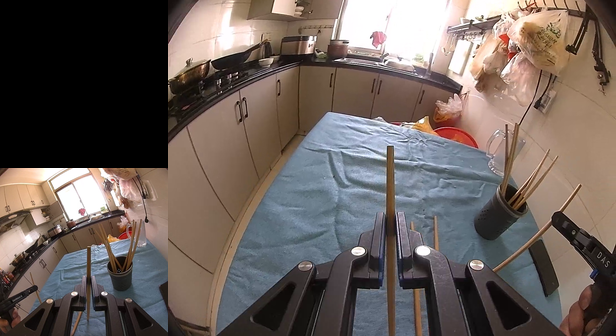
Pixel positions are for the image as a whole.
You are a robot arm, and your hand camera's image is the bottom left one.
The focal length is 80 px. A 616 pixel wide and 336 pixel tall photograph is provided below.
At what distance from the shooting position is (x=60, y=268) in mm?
543

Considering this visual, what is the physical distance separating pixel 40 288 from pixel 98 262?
3.323 feet

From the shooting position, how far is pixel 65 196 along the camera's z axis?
175.2 cm

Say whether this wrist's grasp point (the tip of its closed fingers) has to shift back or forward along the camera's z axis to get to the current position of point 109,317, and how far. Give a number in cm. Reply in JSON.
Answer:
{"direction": "back", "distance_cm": 8.3}

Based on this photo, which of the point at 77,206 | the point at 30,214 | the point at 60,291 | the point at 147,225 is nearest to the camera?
the point at 60,291

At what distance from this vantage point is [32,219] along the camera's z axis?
1362mm

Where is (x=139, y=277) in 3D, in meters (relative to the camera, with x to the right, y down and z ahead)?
(0.213, 0.095, 0.242)

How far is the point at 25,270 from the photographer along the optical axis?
2.702 feet

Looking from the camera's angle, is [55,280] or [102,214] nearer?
[55,280]

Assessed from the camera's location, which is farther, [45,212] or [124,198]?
[45,212]

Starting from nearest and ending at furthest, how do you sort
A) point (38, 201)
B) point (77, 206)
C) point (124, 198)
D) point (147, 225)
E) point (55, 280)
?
point (55, 280) → point (147, 225) → point (124, 198) → point (38, 201) → point (77, 206)

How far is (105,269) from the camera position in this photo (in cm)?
36.2

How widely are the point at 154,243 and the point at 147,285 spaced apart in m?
0.49

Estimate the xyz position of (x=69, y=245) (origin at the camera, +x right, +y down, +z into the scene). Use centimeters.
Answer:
(-32.4, -14.5, 176.9)

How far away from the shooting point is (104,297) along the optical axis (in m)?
0.07

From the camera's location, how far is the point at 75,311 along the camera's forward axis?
0.752 ft

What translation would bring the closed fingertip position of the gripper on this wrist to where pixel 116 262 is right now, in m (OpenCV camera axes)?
(0.100, -0.011, 0.118)

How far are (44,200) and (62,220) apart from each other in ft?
2.63

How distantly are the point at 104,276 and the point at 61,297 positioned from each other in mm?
218

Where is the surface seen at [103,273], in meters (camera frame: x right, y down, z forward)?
(0.087, 0.098, 0.348)

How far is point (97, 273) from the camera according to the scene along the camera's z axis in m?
0.36

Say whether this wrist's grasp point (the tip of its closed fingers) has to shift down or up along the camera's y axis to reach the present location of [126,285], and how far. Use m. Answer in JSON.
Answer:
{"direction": "down", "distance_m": 0.060}

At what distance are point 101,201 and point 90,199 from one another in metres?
0.26

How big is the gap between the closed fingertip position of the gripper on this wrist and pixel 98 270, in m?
0.27

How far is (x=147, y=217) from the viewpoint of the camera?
0.45m

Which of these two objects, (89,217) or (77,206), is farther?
(77,206)

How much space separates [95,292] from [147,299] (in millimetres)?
223
